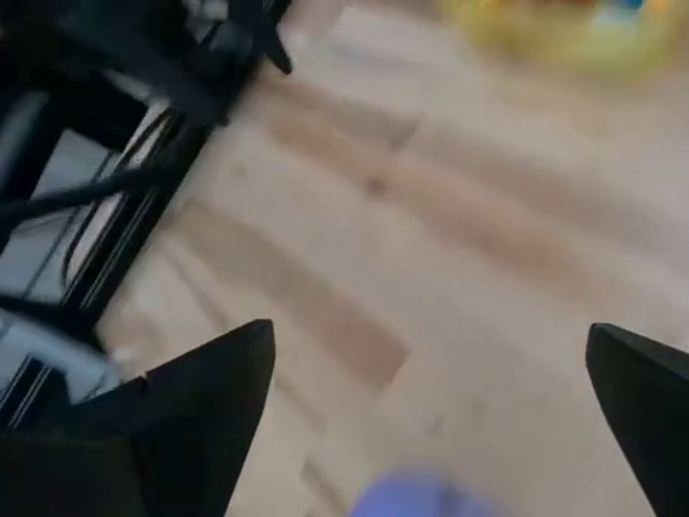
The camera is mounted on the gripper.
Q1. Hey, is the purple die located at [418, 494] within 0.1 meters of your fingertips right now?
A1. no

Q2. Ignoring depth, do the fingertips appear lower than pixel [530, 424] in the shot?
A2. no

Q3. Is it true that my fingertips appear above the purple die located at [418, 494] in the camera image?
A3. yes

